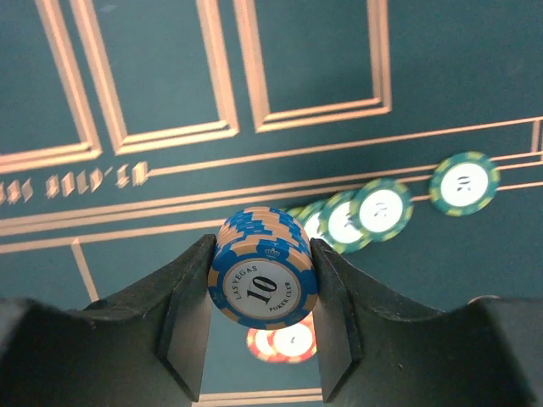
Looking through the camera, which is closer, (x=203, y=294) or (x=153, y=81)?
(x=203, y=294)

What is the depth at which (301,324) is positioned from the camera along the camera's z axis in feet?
0.78

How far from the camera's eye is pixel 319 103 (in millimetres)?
196

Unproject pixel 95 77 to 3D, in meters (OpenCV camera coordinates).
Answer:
(-0.105, -0.075, 0.200)

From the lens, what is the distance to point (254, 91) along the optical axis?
19.6 centimetres

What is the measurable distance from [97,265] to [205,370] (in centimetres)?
11.7

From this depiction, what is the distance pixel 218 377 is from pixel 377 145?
21.4 cm

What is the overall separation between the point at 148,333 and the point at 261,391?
24.0 cm

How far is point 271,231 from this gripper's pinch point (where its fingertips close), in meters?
0.03

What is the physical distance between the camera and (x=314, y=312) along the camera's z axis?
12.9 cm

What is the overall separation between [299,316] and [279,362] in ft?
0.52

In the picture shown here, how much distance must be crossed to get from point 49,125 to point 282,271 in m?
0.19

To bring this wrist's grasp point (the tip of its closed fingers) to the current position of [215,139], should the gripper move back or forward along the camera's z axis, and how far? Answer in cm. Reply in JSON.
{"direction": "forward", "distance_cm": 5.7}

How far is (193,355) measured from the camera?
0.10 m

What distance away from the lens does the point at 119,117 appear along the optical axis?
0.21 meters

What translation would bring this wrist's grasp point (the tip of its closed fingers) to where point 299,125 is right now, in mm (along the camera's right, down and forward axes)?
(21, -65, 51)

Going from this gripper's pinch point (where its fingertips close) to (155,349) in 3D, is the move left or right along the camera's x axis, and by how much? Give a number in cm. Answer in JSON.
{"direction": "left", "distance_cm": 2.0}

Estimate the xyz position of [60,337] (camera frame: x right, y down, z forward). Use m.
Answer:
(-0.026, 0.017, 0.042)

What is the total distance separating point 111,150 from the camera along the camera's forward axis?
213 mm

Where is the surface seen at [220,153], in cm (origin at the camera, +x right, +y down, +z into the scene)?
(-3.1, -3.1, 20.9)

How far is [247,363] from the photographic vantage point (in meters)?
0.26

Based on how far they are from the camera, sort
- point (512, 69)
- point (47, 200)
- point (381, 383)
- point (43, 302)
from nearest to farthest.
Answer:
1. point (381, 383)
2. point (512, 69)
3. point (47, 200)
4. point (43, 302)

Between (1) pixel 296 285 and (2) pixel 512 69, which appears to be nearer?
(1) pixel 296 285

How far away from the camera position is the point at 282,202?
21.6cm

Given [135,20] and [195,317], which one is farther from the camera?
[135,20]

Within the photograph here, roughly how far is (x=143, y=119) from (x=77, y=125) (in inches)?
1.72

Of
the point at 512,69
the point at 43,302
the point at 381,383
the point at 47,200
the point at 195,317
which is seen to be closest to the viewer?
the point at 381,383
